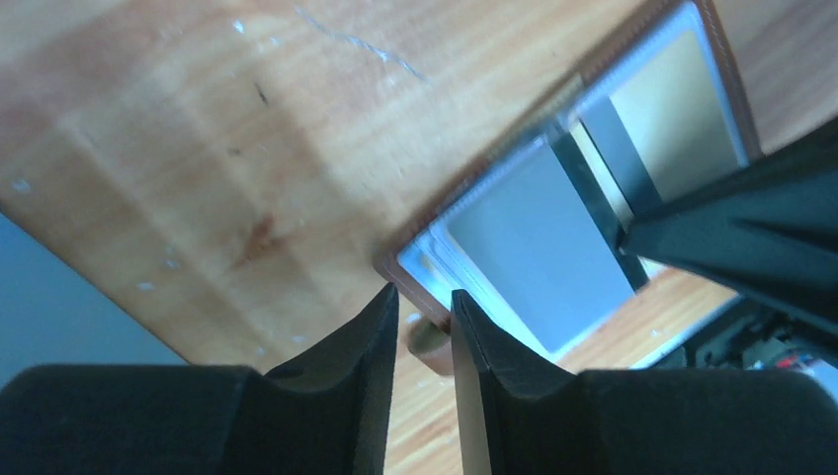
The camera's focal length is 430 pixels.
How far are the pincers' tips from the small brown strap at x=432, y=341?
44 millimeters
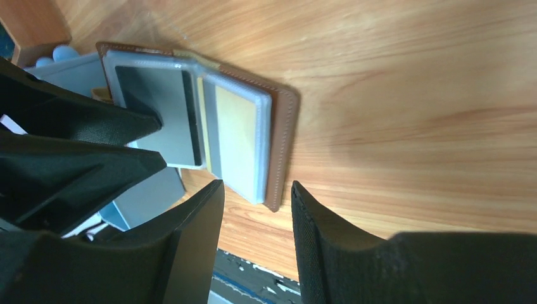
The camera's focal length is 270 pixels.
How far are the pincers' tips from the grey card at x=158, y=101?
105 millimeters
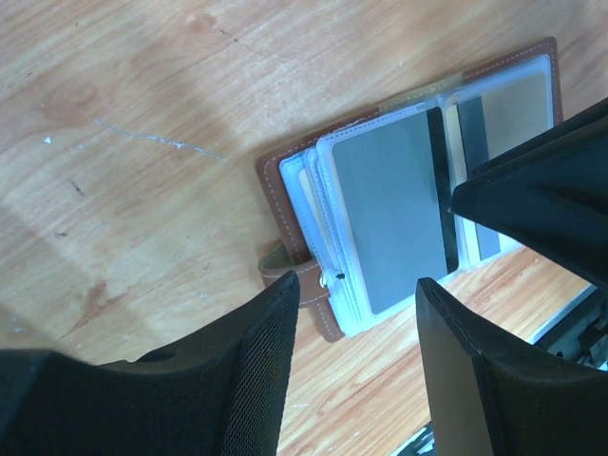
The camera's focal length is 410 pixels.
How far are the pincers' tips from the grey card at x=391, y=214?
46 millimeters
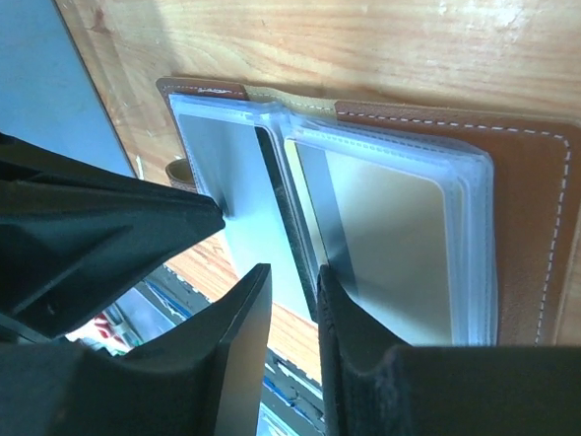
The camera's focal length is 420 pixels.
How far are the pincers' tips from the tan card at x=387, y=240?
48 millimeters
